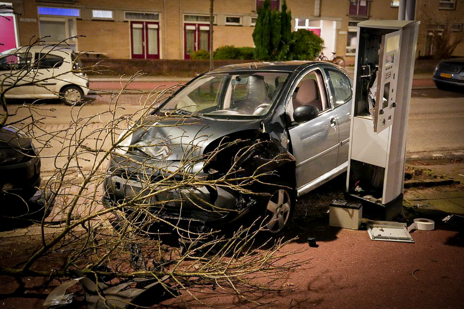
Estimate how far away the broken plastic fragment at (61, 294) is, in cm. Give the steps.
Edges: (42, 305), (81, 278)
Physical size ≈ 40.5 cm
Apparent size = √((81 - 42)² + (305 - 278)²) = 47 px
Focal length ≈ 450 px
Distance from the camera = focal length × physical size / apparent size = 450 × 40.5 / 47 = 387.8 cm
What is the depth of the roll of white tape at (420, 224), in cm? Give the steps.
Edges: (407, 227), (434, 225)
Physical size ≈ 32.3 cm
Apparent size = √((434 - 407)² + (227 - 225)²) = 27 px
Distance from the camera = focal length × physical size / apparent size = 450 × 32.3 / 27 = 538.3 cm
